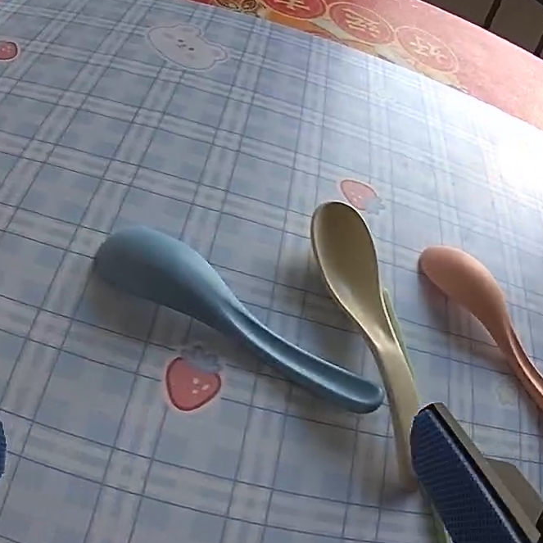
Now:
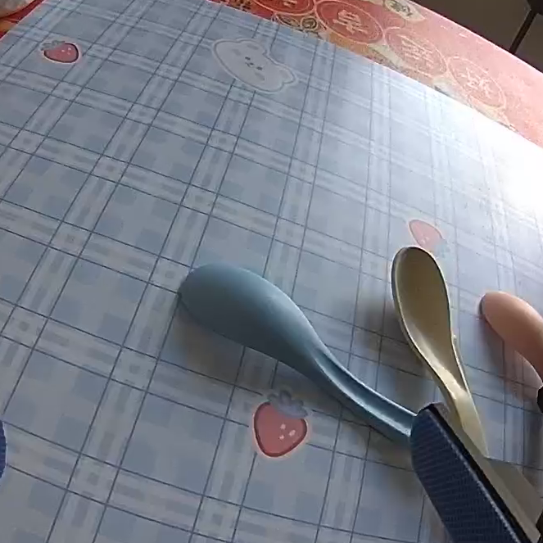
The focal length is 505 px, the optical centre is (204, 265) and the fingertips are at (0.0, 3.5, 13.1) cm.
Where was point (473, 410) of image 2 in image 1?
[402, 361]
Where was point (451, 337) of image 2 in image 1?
[380, 290]
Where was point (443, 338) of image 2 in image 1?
[369, 291]
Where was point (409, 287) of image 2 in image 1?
[331, 242]
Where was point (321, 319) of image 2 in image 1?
[239, 277]
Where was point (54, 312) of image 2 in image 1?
out of view
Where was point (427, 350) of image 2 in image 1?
[350, 302]
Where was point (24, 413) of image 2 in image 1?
out of view
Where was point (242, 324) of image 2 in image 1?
[155, 284]
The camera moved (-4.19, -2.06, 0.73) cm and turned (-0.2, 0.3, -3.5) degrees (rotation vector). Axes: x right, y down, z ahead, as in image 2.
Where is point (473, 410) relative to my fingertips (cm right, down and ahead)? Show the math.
Same point in image 1: (402, 361)
Lens distortion: too large to triangulate
Depth: about 20.9 cm
Right of the camera: about 12.9 cm
Down from the camera: about 6.9 cm
Offset = (right, down, depth) - fingertips = (12.9, 6.9, 20.9) - (0.0, 3.5, 13.1) = (12.9, 3.4, 7.8) cm
Would the fingertips close on that exact spot? no
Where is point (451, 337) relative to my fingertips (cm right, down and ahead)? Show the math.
Same point in image 1: (380, 290)
Lens distortion: too large to triangulate
Depth: about 23.8 cm
Right of the camera: about 12.9 cm
Down from the camera: about 3.7 cm
Offset = (right, down, depth) - fingertips = (12.9, 3.7, 23.8) - (0.0, 3.5, 13.1) = (12.9, 0.2, 10.7) cm
Would the fingertips close on that exact spot? no
